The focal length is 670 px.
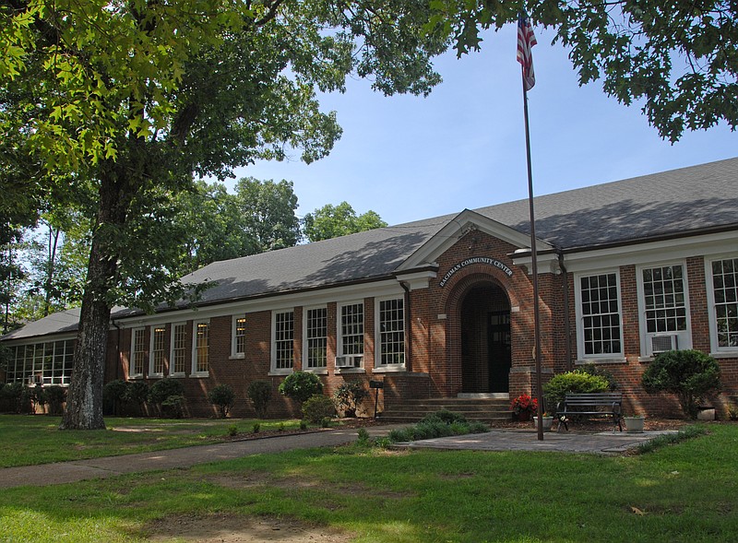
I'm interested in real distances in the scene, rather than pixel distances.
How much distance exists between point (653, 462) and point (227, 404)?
17.8m

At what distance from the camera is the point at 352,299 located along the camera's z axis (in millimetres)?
21875

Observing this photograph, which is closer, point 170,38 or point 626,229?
point 170,38

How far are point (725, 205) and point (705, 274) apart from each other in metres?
1.82

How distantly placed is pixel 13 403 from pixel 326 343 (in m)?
21.5

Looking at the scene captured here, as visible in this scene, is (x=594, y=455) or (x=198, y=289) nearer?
(x=594, y=455)

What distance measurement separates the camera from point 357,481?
8.30m

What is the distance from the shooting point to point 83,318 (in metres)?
18.5

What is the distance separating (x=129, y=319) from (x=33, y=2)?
23573mm

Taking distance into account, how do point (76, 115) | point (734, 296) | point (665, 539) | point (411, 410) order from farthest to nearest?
point (411, 410) → point (734, 296) → point (76, 115) → point (665, 539)

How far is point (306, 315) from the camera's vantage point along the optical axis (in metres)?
23.2

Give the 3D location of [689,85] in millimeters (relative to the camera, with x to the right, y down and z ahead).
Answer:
(3507, -2039, 7312)

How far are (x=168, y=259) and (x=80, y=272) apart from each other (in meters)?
34.9

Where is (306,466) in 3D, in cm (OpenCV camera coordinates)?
(-89, 281, 960)

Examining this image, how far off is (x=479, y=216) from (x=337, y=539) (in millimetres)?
13714

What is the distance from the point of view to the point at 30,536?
5.79 metres

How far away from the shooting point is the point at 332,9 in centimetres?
2197

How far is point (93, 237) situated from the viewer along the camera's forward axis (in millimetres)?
17953

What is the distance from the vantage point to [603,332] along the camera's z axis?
657 inches

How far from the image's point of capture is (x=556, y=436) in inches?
496

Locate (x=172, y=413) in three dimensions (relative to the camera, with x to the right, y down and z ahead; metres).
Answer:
(-7.71, 5.56, 26.17)

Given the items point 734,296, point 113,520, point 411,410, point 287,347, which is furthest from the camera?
point 287,347

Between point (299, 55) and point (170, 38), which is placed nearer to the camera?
point (170, 38)
